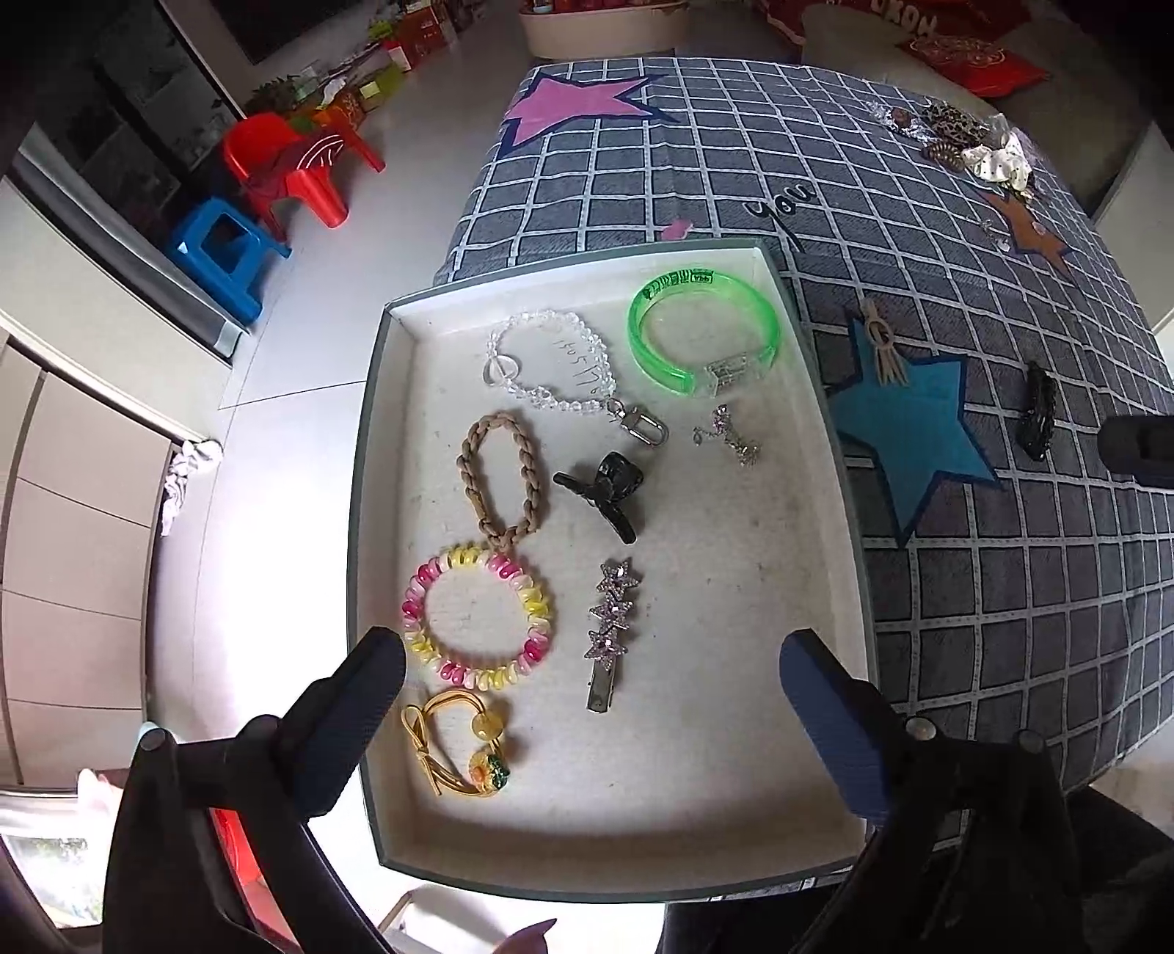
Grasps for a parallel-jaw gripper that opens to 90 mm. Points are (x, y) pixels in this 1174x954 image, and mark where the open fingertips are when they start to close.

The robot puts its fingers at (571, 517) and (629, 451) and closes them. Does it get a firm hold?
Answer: Yes

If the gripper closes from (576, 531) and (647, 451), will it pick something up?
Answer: Yes

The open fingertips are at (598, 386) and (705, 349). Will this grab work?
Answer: Yes

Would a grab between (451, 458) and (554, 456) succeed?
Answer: Yes

